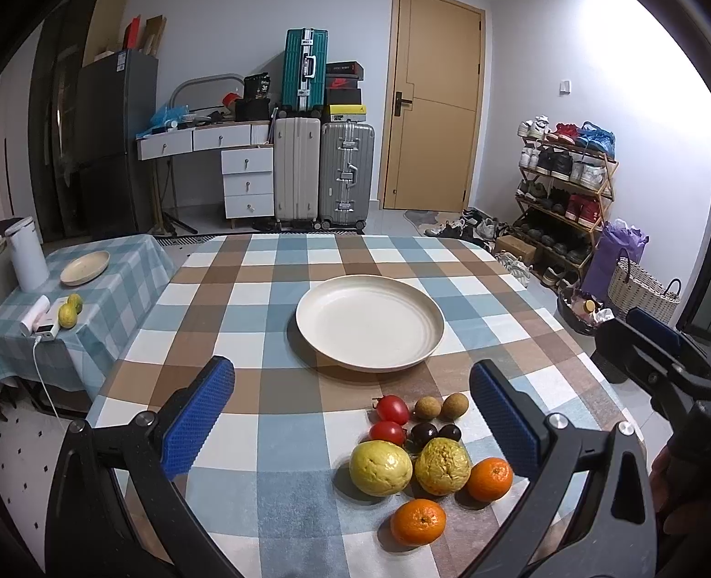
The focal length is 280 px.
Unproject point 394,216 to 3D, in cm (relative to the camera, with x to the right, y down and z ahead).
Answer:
(43.5, -79.8, 301.5)

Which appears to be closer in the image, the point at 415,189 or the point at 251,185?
the point at 251,185

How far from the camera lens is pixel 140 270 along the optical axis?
2.393 feet

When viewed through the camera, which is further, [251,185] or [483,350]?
[251,185]

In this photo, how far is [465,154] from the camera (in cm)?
300.4

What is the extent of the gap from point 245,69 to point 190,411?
2.66 m

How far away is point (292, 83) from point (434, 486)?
2.38 m

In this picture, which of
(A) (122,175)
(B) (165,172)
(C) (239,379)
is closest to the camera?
(C) (239,379)

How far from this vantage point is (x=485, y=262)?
705mm

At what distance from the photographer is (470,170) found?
3.14 metres

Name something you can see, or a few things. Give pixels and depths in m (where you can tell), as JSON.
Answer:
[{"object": "wide cream plate", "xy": [313, 331]}, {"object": "shoe rack", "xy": [565, 191], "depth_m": 1.610}, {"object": "table", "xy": [285, 283], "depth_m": 0.535}, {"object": "tan door", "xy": [434, 104], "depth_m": 2.590}]

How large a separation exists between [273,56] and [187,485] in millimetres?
2731

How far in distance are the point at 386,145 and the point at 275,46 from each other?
5.207ft

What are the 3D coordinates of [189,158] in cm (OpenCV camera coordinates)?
(-154.6, -120.0, 207.6)

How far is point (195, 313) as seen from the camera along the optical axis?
42.8cm

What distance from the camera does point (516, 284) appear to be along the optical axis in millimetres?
616

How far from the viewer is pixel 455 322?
47.4cm

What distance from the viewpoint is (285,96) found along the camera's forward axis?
1764 millimetres
